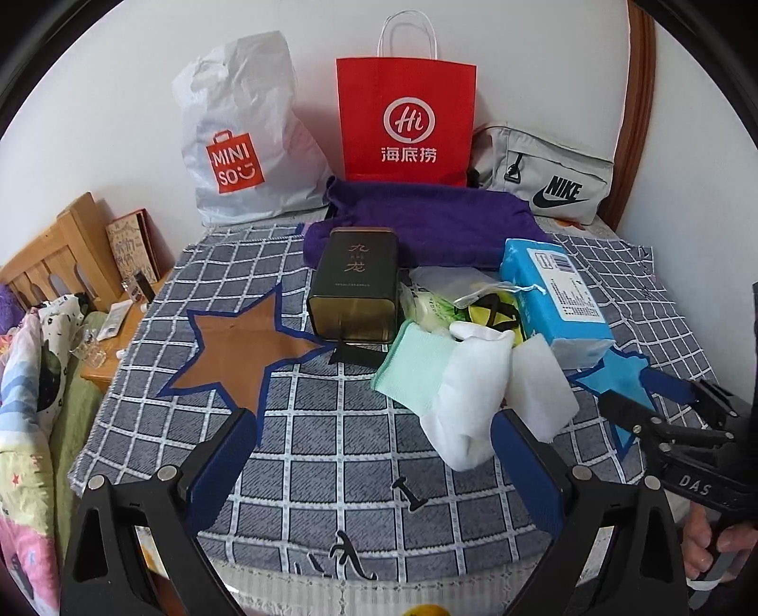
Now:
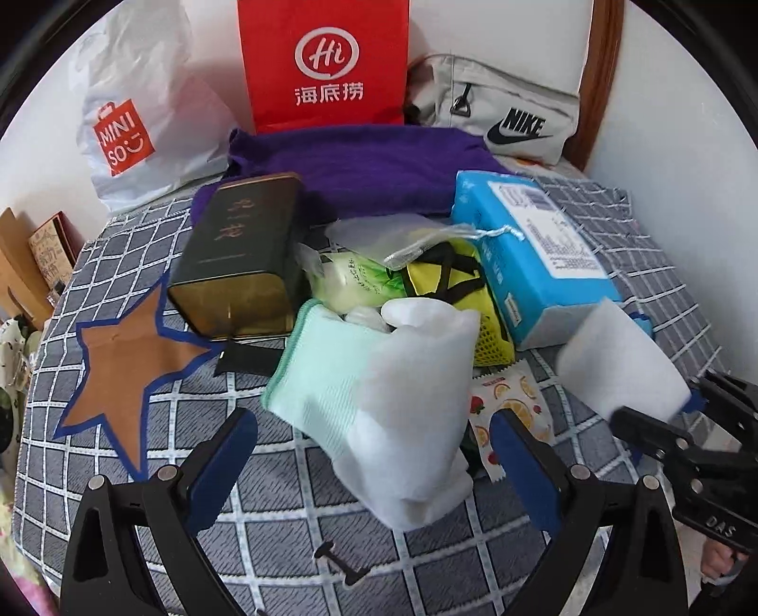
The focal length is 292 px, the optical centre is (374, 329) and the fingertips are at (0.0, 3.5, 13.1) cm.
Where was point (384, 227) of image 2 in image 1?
[452, 277]
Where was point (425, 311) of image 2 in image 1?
[482, 332]
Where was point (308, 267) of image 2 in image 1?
[405, 299]
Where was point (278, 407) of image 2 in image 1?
[383, 388]
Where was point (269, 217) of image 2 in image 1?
[382, 261]
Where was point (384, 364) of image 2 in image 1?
[457, 360]
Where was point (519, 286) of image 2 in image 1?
[539, 325]
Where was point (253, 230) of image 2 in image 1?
[372, 268]
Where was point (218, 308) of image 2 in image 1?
[332, 318]
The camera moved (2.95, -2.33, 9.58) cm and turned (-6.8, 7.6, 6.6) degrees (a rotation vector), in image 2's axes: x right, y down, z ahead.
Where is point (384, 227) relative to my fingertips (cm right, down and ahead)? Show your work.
In image 1: (452, 277)
Lens distortion: too large to triangulate
Depth ≈ 24.1 cm
Right of the camera ≈ 0.9 cm
Down from the camera ≈ -8.8 cm
From the fingertips = (right, down, depth) - fingertips = (0.9, -8.8, 24.1) - (0.0, 3.5, 13.1) = (0.9, -12.3, 11.0) cm
Is that point where the fingertips would close? no
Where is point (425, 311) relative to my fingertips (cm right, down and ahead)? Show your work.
In image 1: (482, 332)
Lens distortion: small
Corrected for the turn = (482, 332) rotated by (6.8, -7.6, -6.6) degrees = (438, 288)
Disparity in y = 288 - 311 = -23 px
Pixels from centre = 288 - 329 = -41 px
Depth = (focal length × move down - pixels from centre × move ahead) / disparity = (292 × (-2.33) - (-41) × 9.58) / (-23) = (-680.36 - (-392.78)) / (-23) = -287.58 / (-23) = 12.5 cm
Right of the camera = (x - centre x) × depth / focal length = (425 - 374) × 12.5 / 292 = 2.2 cm
Down from the camera = (y - centre y) × depth / focal length = (311 - 329) × 12.5 / 292 = -0.8 cm
From the fingertips = (right, down, depth) - fingertips = (2.2, -0.8, 12.5) - (0.0, 3.5, 13.1) = (2.2, -4.3, -0.6) cm
Is that point where the fingertips would close? no
